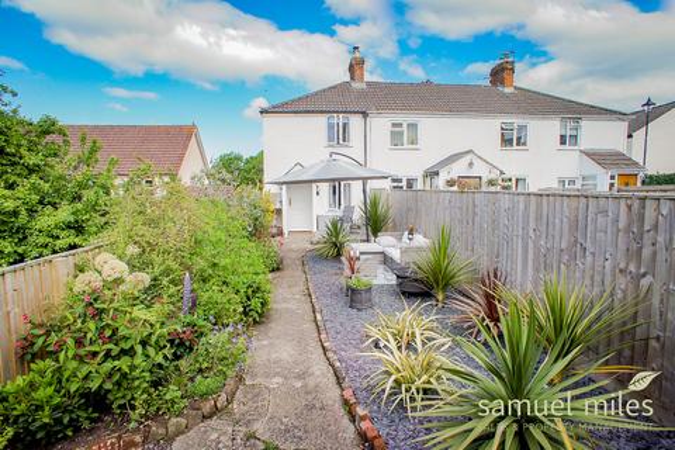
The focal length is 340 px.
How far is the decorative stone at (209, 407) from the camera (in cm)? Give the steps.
Opposite edges: (208, 398), (208, 418)
Physical size ≈ 18.6 cm
Size in pixels = 418 - 398 = 20 px
Distance = focal length * physical size / size in pixels = 340 * 18.6 / 20 = 316.2 cm
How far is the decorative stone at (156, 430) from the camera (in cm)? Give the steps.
Opposite edges: (157, 421), (157, 440)
Physical size ≈ 17.1 cm
Size in pixels = 440 - 421 = 19 px
Distance = focal length * physical size / size in pixels = 340 * 17.1 / 19 = 306.0 cm
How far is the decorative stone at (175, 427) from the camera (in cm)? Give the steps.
Opposite edges: (175, 417), (175, 436)
Physical size ≈ 17.2 cm
Size in pixels = 436 - 417 = 19 px
Distance = focal length * physical size / size in pixels = 340 * 17.2 / 19 = 307.8 cm
